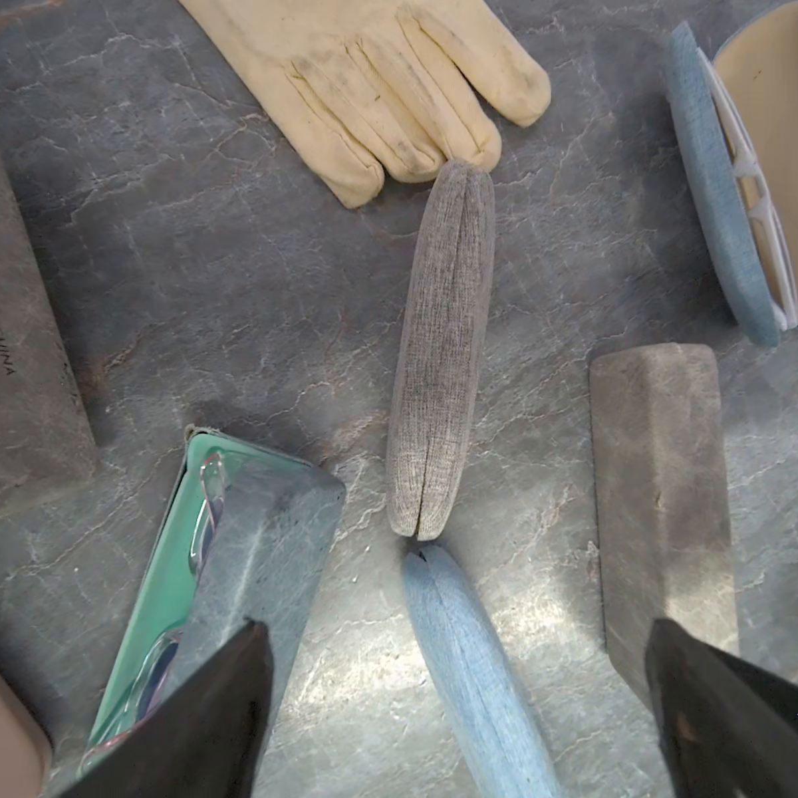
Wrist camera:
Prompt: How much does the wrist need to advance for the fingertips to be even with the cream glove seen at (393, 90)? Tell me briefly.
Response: Something like 0.211 m.

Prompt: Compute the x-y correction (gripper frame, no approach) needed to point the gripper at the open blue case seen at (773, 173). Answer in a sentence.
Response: The gripper should go 0.175 m right and 0.078 m up.

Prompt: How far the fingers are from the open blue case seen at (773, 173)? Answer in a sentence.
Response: I'd put it at 0.279 m.

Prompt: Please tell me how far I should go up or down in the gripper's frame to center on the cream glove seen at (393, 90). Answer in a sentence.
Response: In gripper coordinates, the vertical correction needed to align with the cream glove seen at (393, 90) is 0.114 m up.

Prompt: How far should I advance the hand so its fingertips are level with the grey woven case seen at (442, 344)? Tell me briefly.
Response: About 0.109 m.

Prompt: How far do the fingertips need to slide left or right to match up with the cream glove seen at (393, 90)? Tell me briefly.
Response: Probably 0.028 m left.

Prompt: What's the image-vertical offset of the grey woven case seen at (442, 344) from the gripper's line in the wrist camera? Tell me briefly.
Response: 0.022 m up in the wrist view.

